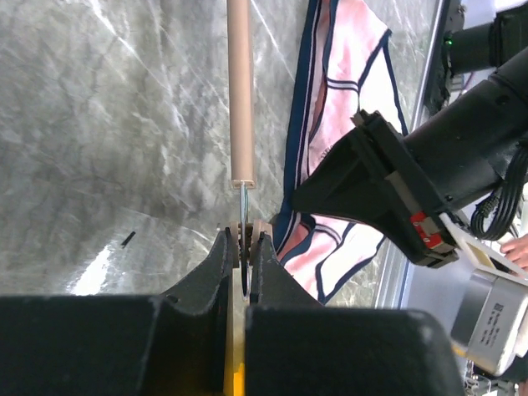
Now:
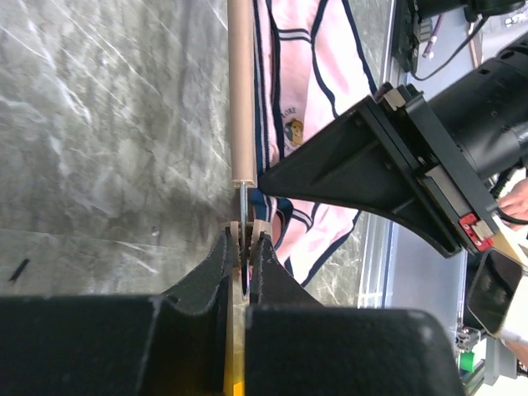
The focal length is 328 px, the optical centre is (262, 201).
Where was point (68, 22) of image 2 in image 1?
[185, 65]
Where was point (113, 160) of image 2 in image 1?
[198, 168]
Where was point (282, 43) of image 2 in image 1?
[333, 91]
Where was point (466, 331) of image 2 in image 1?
[475, 377]
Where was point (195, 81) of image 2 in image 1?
[263, 113]
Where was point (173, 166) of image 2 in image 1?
hidden
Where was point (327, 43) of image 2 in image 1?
[368, 91]
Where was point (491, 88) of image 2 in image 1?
moved
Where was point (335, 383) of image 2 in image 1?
on the gripper
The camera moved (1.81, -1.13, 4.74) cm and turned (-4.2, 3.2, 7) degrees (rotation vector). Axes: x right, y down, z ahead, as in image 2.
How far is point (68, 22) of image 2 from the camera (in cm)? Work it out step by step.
In image 1: (185, 65)
Lens distortion: small
Corrected for the turn = (185, 65) rotated by (4.2, -3.2, -7) degrees = (144, 46)
Disparity in x = 144 - 68 = 76 px
Pixels from centre = 144 - 262 = -118 px
Depth = (focal length * move right - pixels from centre * move ahead) / disparity = (328 * 1.81 - (-118) * 4.74) / 76 = (593.68 - (-559.32)) / 76 = 1153 / 76 = 15.2 cm
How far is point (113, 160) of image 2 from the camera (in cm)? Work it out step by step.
In image 1: (198, 168)
Lens distortion: small
Corrected for the turn = (198, 168) rotated by (4.2, -3.2, -7) degrees = (173, 152)
Disparity in x = 173 - 113 = 60 px
Pixels from centre = 173 - 262 = -89 px
Depth = (focal length * move right - pixels from centre * move ahead) / disparity = (328 * 1.81 - (-89) * 4.74) / 60 = (593.68 - (-421.86)) / 60 = 1015.54 / 60 = 16.9 cm
